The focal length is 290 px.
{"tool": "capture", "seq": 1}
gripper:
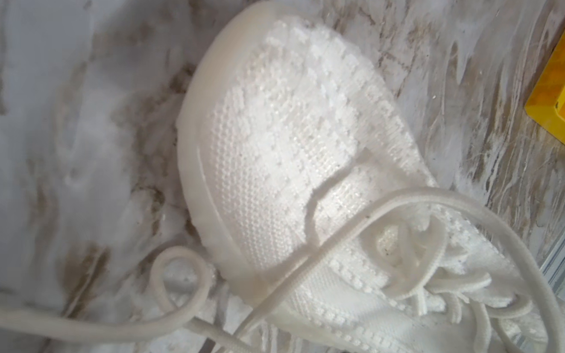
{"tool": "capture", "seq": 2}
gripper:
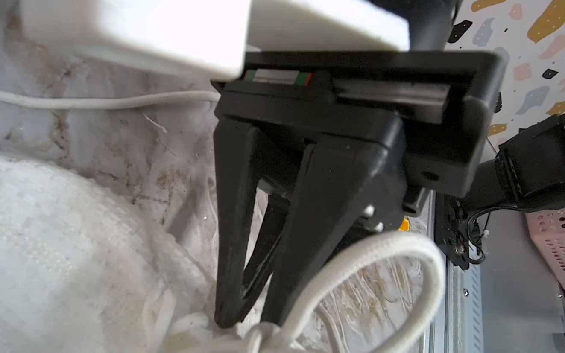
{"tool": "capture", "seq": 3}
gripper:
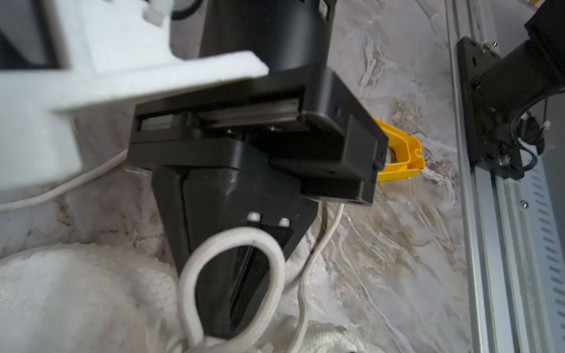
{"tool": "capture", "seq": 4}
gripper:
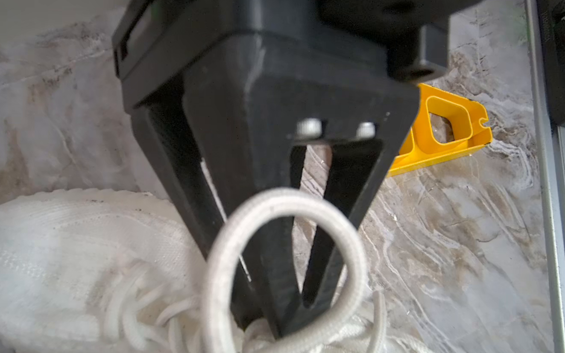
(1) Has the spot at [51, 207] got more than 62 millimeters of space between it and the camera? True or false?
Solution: true
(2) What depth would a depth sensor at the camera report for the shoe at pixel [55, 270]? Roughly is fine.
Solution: I'd say 120 millimeters.
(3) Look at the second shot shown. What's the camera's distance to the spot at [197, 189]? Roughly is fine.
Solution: About 180 millimeters from the camera.
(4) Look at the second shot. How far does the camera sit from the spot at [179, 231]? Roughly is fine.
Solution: Its depth is about 162 millimeters.
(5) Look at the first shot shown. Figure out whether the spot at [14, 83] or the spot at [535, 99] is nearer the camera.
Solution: The spot at [14, 83] is nearer.
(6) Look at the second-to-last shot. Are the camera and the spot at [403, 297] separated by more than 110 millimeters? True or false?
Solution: true
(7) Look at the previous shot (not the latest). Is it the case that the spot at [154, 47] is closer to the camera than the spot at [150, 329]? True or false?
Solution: true
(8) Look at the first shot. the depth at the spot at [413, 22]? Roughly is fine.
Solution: It's 146 millimeters away.
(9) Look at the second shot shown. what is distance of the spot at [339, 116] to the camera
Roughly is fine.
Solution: The depth is 96 millimeters.
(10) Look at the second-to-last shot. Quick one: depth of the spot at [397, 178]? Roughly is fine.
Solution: I'd say 305 millimeters.
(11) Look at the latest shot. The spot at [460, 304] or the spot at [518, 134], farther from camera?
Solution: The spot at [518, 134] is further.
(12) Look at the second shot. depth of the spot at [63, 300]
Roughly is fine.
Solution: The depth is 91 millimeters.
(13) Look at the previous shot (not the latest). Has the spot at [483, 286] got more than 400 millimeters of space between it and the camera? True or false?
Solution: false
